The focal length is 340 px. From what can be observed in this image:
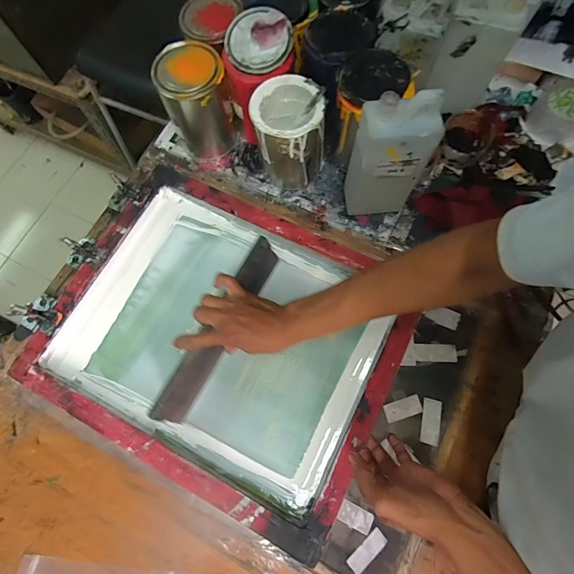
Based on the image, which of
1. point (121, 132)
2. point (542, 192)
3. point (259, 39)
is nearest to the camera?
point (259, 39)

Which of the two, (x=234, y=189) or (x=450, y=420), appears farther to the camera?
(x=234, y=189)

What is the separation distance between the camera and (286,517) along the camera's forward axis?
44.1 cm

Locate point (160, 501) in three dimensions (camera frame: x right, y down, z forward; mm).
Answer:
(-178, 300, 478)

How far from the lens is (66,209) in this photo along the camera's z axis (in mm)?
1454

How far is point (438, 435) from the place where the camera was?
49.5 centimetres

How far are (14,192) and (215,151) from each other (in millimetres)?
1404

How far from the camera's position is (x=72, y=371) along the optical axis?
526 mm

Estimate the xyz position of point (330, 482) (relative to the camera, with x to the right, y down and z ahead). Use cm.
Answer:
(5.7, 25.5, 44.4)

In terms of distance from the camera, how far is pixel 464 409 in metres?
0.503

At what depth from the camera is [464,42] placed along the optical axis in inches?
19.35

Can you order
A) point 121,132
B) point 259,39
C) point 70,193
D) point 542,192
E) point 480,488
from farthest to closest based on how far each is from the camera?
point 70,193 > point 121,132 > point 542,192 > point 259,39 > point 480,488

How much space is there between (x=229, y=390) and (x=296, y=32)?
578 mm

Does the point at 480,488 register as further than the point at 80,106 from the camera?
No

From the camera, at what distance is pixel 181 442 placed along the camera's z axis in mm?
497

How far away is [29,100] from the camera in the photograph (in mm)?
1326

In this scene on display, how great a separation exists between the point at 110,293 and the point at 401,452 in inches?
19.87

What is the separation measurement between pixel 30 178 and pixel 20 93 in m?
0.356

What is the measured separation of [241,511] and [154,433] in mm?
162

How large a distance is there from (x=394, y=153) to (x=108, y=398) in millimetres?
544

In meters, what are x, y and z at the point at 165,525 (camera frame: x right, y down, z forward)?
(-0.167, 0.328, 0.470)

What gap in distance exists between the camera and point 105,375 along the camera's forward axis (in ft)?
1.737

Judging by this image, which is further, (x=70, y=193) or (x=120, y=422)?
(x=70, y=193)
